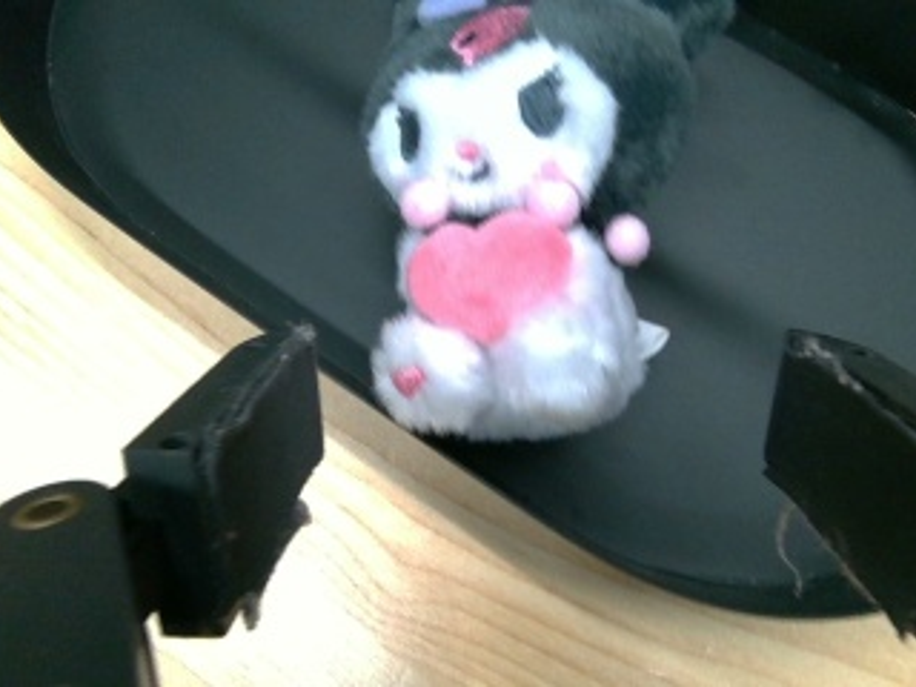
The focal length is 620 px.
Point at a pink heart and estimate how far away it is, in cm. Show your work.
Pixel: (485, 273)
Opposite edges: (428, 314), (549, 222)
Size in pixels = √((549 - 428)² + (314 - 222)²) = 152 px
Physical size ≈ 2.9 cm
Depth = focal length · physical size / size in pixels = 620 · 2.9 / 152 = 11.8 cm
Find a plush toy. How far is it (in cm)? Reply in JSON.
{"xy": [528, 107], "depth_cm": 11.9}
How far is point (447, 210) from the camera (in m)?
0.125
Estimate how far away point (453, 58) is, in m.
0.127
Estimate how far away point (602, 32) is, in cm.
12.0
